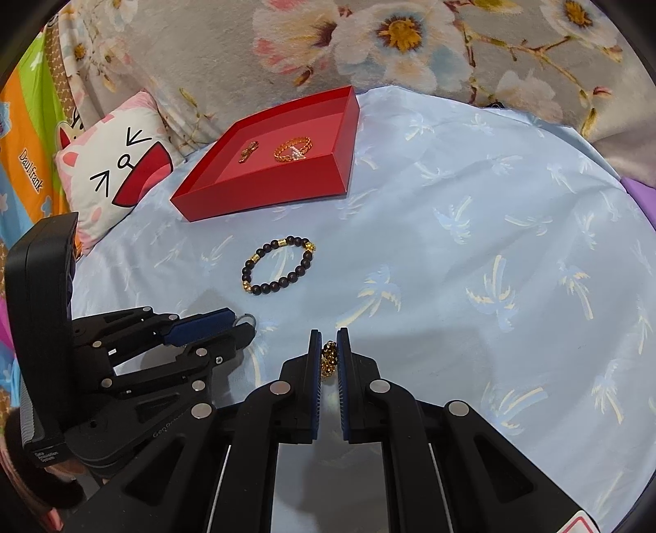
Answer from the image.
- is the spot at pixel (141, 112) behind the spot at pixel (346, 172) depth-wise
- Yes
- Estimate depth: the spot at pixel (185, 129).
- Somewhere near 0.514 m.
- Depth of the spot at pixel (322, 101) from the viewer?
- It's roughly 0.364 m from the lens.
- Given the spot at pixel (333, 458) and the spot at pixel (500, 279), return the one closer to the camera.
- I'd say the spot at pixel (333, 458).
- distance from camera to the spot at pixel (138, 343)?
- Estimated at 0.130 m.
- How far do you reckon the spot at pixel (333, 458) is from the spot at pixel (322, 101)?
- I get 0.474 m.
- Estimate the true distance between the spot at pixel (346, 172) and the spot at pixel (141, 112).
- That's roughly 0.643 m.
